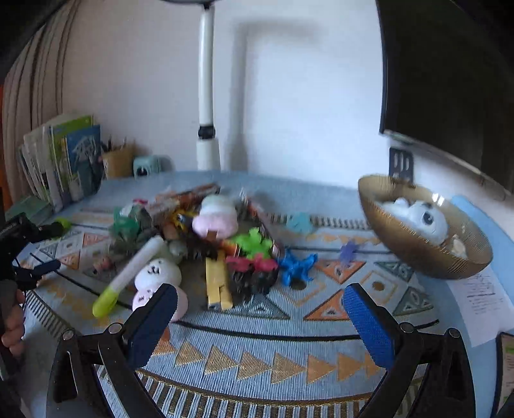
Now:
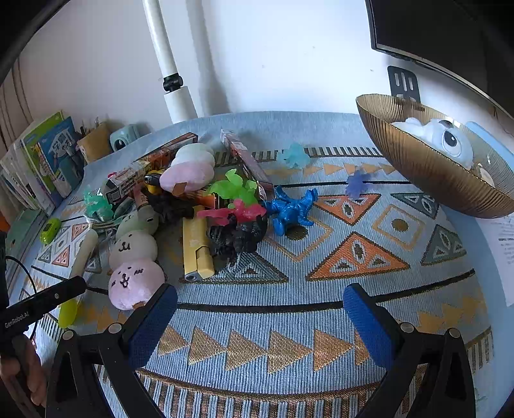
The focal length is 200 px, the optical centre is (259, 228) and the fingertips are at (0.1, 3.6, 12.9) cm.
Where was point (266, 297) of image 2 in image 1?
[273, 328]
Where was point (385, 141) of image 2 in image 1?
[375, 221]
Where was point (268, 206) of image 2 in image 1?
[279, 262]
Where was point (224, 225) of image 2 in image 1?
[244, 272]
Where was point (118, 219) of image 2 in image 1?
[140, 243]
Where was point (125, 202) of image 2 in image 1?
[150, 230]
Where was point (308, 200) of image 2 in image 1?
[310, 261]
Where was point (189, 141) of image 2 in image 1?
[213, 191]
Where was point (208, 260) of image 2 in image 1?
[228, 296]
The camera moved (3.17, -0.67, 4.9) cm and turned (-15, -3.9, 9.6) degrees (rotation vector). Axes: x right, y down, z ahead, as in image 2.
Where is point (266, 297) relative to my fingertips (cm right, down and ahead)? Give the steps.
Match in image 1: (273, 328)
Lens distortion: too large to triangulate
Depth by eye ≈ 13.8 cm
Right of the camera ≈ 0.5 cm
Down from the camera ≈ 5.0 cm
Offset = (right, down, depth) − fingertips = (0.5, 5.0, 13.8) − (0.1, 3.6, 12.9) = (0.4, 1.4, 0.9) cm
Would the fingertips close on that exact spot? maybe
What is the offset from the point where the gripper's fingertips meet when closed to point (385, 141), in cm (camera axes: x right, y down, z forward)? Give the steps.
Match in image 1: (375, 221)
Lens distortion: too large to triangulate
Depth by eye ≈ 15.0 cm
Right of the camera ≈ 12.1 cm
Down from the camera ≈ -8.3 cm
Offset = (right, down, depth) − fingertips = (12.1, -8.3, 15.0) − (0.1, 3.6, 12.9) = (12.0, -11.9, 2.1) cm
Would the fingertips close on that exact spot? no
